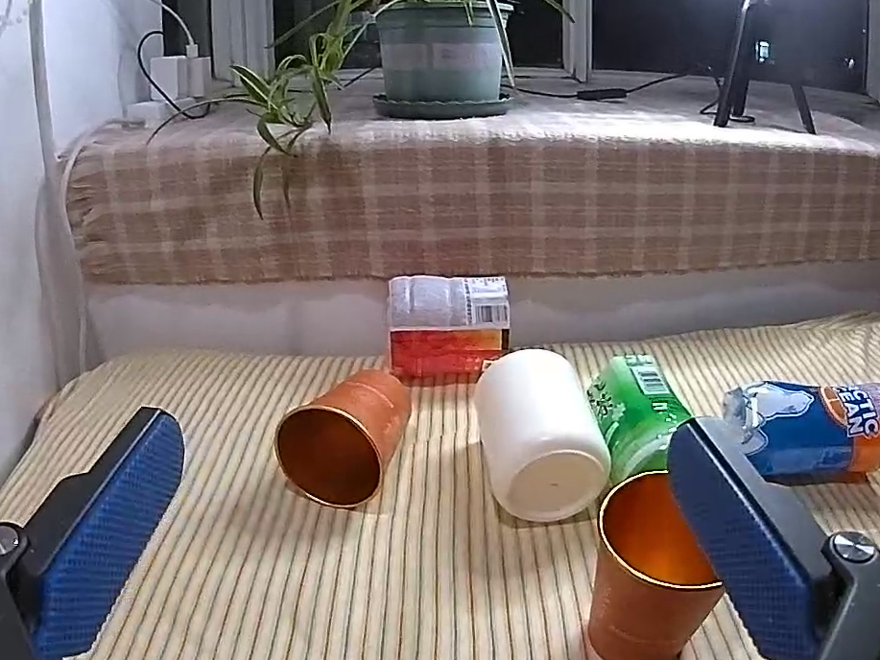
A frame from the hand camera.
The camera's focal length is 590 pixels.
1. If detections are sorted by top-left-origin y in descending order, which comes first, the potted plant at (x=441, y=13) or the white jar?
The white jar.
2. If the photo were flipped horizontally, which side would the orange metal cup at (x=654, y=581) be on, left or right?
Left.
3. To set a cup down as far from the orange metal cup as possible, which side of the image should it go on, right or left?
Left.
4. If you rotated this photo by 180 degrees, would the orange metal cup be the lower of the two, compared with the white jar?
No.
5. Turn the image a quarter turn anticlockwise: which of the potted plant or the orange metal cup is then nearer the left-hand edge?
The potted plant.
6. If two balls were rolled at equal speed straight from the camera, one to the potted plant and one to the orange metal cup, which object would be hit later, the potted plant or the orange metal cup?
The potted plant.
